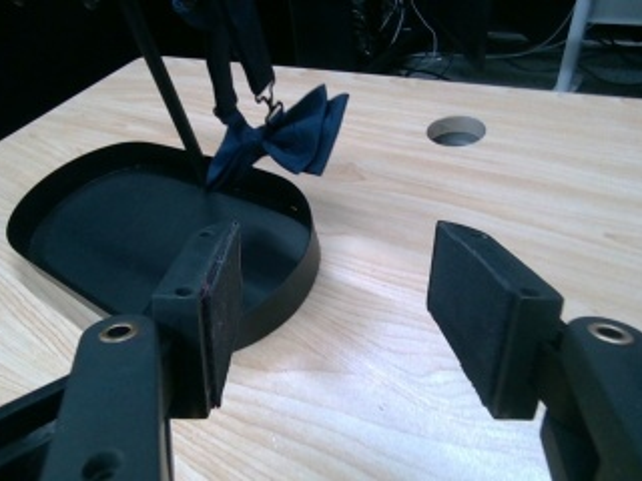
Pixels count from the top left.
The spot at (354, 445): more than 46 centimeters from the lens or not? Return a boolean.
False
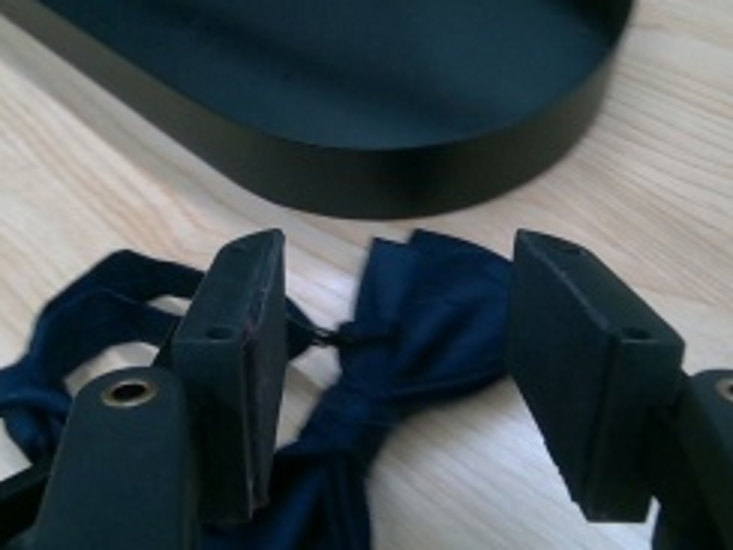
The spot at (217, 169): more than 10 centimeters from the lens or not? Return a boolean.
True
